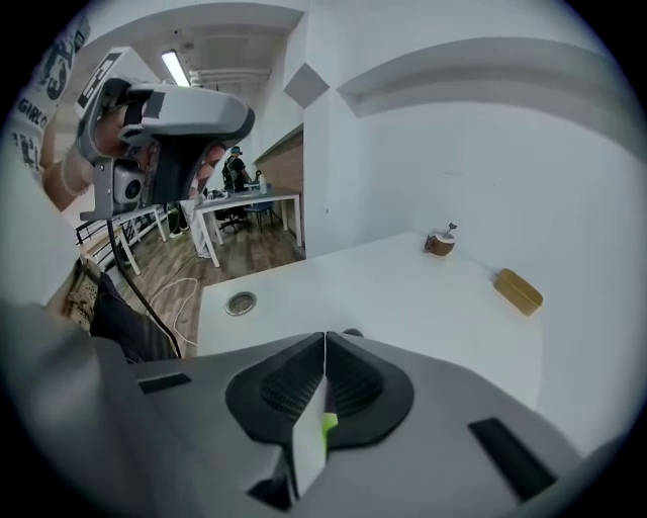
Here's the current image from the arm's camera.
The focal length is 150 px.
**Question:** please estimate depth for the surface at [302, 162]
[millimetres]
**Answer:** 1692 mm

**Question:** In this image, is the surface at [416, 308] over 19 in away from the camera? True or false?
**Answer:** false

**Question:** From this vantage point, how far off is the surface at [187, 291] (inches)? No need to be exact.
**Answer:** 55 in

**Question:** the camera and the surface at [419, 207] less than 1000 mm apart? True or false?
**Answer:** true

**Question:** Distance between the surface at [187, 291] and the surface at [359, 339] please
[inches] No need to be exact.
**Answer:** 84 in

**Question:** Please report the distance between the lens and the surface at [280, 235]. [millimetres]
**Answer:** 2822 mm

